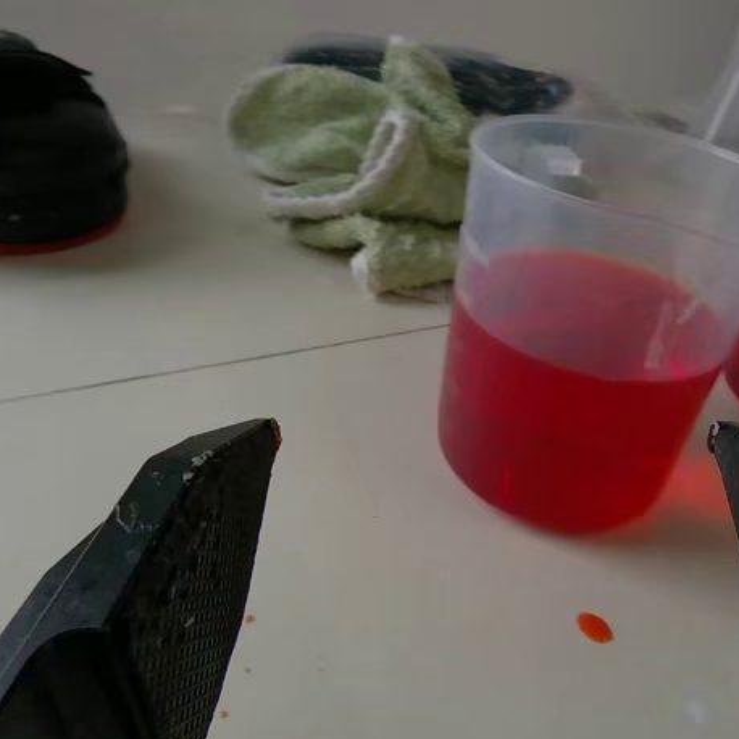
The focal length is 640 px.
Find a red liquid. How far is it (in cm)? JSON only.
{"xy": [568, 415], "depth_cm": 18.0}
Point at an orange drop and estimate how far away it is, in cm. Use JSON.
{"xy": [592, 625], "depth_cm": 18.0}
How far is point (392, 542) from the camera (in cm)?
19.5
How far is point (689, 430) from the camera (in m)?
0.204
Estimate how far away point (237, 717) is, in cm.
14.4
